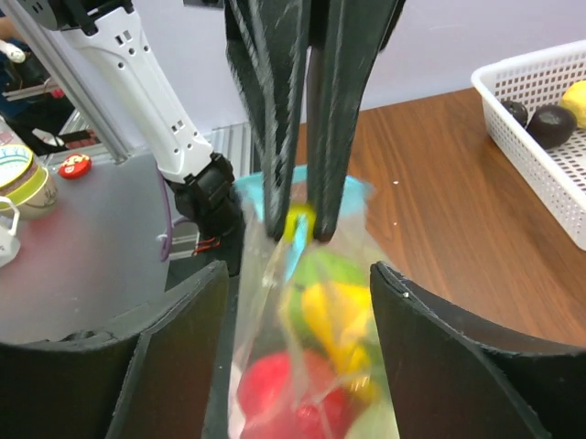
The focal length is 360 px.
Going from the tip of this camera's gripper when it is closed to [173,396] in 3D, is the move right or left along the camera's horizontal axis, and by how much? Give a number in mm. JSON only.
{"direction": "left", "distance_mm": 30}

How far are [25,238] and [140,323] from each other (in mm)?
782

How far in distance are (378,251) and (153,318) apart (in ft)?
1.487

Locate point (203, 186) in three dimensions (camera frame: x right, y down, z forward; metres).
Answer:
(-0.129, -0.052, 0.481)

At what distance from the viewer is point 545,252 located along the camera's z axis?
46.2cm

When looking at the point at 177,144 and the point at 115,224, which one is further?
the point at 115,224

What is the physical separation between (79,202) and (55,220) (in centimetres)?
5.5

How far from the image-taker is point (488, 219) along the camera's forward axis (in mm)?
512

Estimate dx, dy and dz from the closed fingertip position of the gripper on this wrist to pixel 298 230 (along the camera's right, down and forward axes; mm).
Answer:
(1, -17, -48)

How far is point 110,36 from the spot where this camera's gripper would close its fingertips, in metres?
0.335

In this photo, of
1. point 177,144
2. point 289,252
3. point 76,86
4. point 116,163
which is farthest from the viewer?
point 116,163

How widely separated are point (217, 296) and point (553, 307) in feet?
1.443

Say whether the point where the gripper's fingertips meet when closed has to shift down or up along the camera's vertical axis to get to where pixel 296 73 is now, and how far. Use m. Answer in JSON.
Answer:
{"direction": "up", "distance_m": 0.055}

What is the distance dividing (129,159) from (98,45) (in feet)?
1.578

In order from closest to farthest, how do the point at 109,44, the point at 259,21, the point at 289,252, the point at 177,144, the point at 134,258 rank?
the point at 259,21, the point at 289,252, the point at 109,44, the point at 177,144, the point at 134,258

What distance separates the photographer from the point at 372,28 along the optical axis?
0.085 metres

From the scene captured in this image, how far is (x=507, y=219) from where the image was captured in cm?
50.5

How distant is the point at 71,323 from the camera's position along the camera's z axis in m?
0.536

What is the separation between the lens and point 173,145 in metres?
0.436

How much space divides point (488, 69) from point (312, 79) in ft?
1.953

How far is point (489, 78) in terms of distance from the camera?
0.571m

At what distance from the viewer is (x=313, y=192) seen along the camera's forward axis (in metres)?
0.098

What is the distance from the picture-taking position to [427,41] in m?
0.674

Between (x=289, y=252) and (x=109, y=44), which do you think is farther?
(x=109, y=44)

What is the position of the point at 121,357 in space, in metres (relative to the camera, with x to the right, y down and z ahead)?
(-0.031, 0.023, 0.062)

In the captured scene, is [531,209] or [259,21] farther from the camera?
[531,209]

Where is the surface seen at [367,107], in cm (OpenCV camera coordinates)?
(14.4, -25.1, 76.7)
